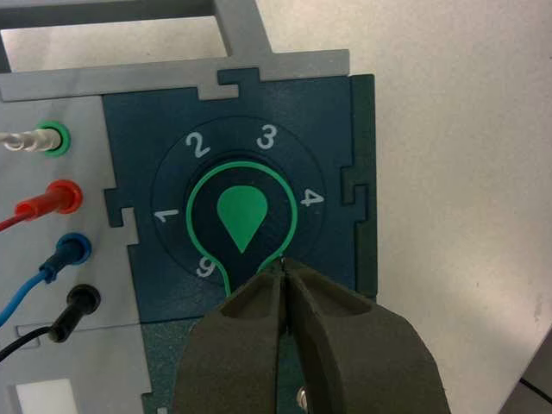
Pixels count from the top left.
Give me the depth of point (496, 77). 25.9 cm
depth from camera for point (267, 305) 9.7 cm
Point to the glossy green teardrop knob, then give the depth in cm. (242, 213), 14.5 cm
